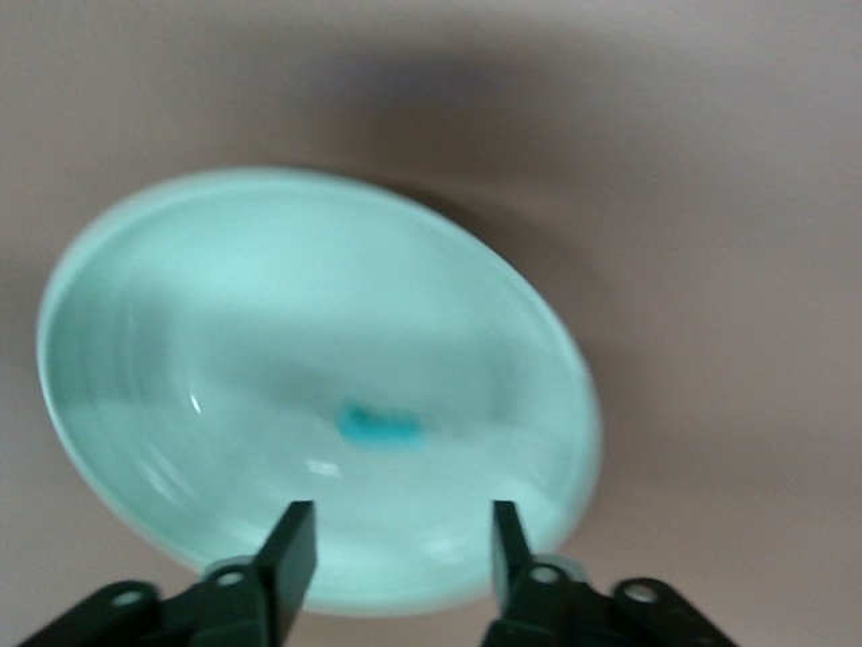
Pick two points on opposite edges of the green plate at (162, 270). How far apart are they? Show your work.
True span ~ 22.1 cm
Edges: (47, 291), (591, 491)
Span in the image = sqrt((591 - 47)**2 + (491 - 291)**2) = 580 px
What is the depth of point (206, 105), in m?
0.159
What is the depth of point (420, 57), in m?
0.149
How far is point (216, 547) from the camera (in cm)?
23.8
